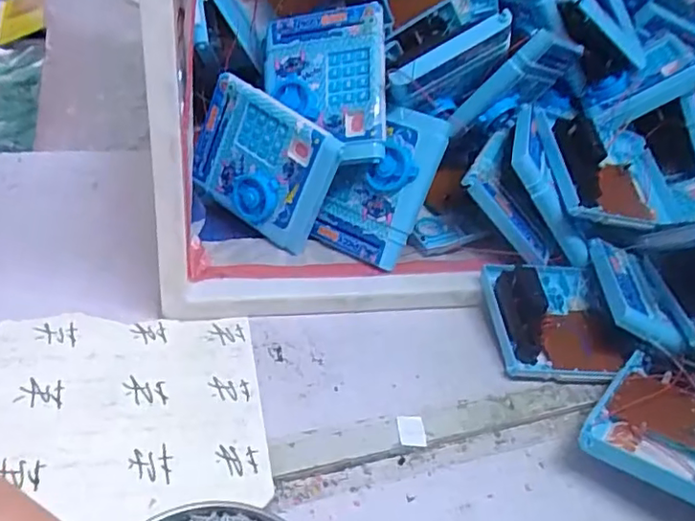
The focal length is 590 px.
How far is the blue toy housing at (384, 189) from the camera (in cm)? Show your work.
Edge pixels: (414, 110), (350, 256)
Real span ≈ 16.7 cm
Apparent span = √((414 - 350)² + (256 - 110)²) = 159 px
Distance = focal length · real span / apparent span = 590 · 16.7 / 159 = 62.0 cm
